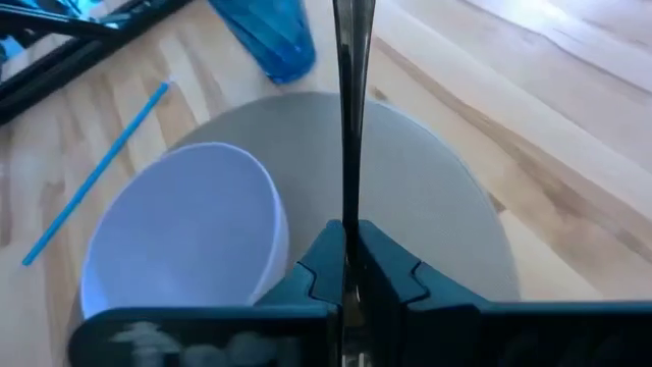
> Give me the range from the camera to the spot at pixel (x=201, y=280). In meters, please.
Roughly 0.270 meters.
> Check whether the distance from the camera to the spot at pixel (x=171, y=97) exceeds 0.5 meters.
No.
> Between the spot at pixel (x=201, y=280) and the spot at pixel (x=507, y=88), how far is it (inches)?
Roughly 12.1 inches.
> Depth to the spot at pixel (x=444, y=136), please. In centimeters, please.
Roughly 28.7 centimeters.
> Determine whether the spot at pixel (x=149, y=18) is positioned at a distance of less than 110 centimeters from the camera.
Yes.
